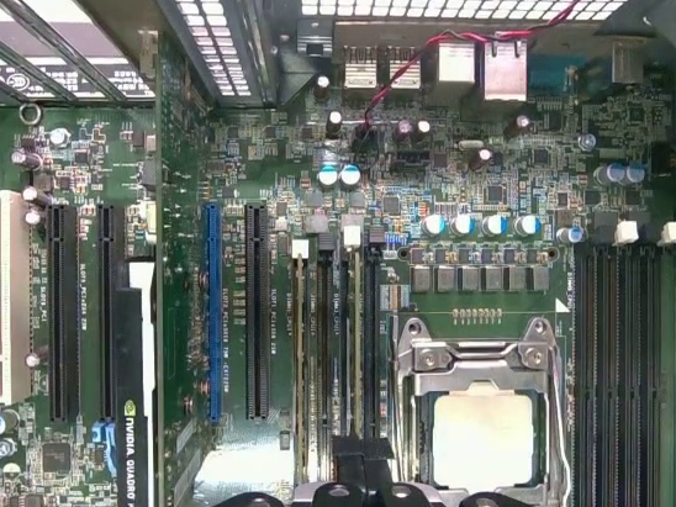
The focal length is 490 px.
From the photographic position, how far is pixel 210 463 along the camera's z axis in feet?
0.68

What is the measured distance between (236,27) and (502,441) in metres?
0.19

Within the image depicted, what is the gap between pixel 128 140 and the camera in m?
0.21

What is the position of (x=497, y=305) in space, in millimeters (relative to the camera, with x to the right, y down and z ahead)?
(70, 23, 215)

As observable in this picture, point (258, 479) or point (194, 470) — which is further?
point (258, 479)

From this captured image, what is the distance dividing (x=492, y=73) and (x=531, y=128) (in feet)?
0.14

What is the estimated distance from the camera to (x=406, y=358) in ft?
0.69

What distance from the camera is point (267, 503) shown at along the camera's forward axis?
104mm

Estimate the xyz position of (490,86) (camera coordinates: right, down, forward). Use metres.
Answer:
(0.058, -0.063, 0.188)

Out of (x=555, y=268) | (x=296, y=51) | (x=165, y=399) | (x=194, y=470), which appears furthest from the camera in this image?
(x=555, y=268)

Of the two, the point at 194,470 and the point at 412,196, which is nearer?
the point at 194,470

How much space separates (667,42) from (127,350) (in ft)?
0.75

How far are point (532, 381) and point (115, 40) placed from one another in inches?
7.91

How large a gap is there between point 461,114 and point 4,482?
0.25m

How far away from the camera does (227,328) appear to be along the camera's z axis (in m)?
0.21

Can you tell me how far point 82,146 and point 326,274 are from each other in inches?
4.64

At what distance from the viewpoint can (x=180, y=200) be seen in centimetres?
15.5

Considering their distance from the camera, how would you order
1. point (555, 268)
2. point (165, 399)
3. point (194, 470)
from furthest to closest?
point (555, 268) → point (194, 470) → point (165, 399)

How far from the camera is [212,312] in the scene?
200 millimetres

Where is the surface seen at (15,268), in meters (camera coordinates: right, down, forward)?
(-0.131, 0.006, 0.194)

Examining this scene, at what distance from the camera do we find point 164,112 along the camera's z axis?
143mm

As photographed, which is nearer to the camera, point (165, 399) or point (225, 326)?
point (165, 399)

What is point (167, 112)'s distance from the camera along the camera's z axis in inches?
5.69
